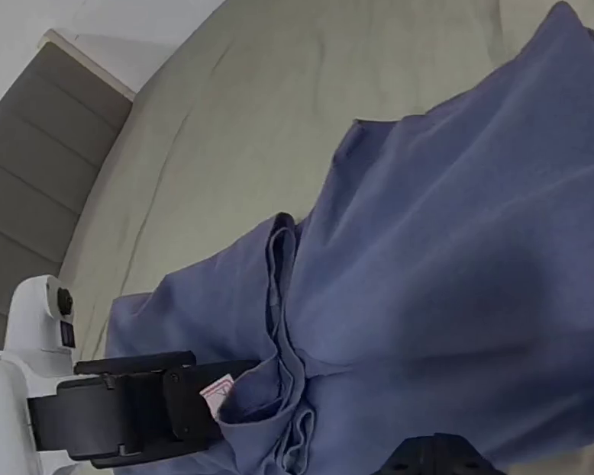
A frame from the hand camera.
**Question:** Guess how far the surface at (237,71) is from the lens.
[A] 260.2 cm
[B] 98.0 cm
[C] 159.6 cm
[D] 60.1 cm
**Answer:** D

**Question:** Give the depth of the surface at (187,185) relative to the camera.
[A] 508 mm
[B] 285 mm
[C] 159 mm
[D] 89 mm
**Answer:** A

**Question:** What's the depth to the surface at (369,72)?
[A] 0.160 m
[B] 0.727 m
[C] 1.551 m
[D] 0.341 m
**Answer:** D

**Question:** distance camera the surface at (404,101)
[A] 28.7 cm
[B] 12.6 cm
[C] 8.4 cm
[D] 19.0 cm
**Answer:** A

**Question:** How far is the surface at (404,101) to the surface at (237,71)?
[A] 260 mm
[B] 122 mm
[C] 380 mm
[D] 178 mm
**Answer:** C

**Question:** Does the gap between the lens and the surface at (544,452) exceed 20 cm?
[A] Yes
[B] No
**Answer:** B

